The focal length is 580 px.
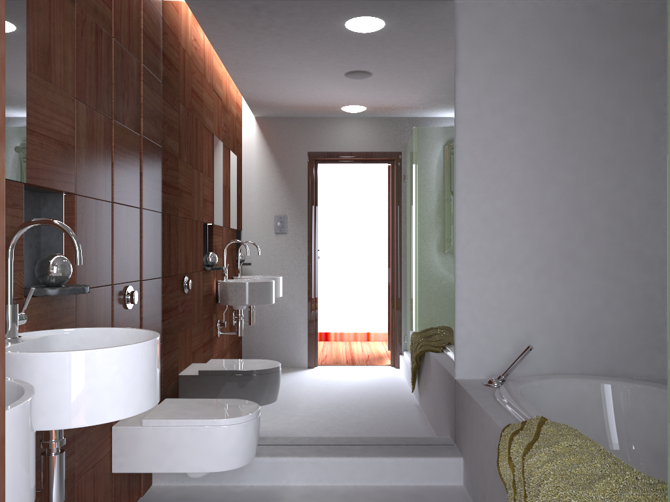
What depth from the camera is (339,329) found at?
9.33 feet

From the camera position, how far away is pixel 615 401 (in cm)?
266

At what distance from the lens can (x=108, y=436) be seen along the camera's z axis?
7.21 ft

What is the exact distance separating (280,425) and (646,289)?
193 centimetres

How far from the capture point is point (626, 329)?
9.40 ft

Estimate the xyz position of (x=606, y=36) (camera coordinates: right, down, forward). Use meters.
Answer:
(1.34, -1.06, 2.87)

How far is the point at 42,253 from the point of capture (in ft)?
6.29

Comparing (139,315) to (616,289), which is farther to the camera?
(616,289)

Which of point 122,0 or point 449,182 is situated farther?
point 449,182

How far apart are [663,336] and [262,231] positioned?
6.72 feet

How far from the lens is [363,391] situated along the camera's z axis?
9.34 ft

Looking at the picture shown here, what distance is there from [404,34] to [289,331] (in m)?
1.56

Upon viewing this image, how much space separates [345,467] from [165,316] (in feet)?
3.69

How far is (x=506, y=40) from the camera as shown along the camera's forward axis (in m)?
2.87

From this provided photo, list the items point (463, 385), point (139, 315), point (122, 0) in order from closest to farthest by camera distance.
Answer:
point (122, 0), point (139, 315), point (463, 385)

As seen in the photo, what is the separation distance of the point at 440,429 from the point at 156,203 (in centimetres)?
176

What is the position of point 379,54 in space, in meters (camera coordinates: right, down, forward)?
(0.22, -0.96, 2.85)

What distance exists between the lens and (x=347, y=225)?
9.33 feet

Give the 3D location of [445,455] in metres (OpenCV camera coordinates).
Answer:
(0.52, 0.96, 2.71)

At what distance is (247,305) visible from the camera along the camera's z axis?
9.34ft

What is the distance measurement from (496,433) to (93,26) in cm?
206

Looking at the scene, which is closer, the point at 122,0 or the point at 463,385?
the point at 122,0

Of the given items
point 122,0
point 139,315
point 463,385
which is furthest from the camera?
point 463,385
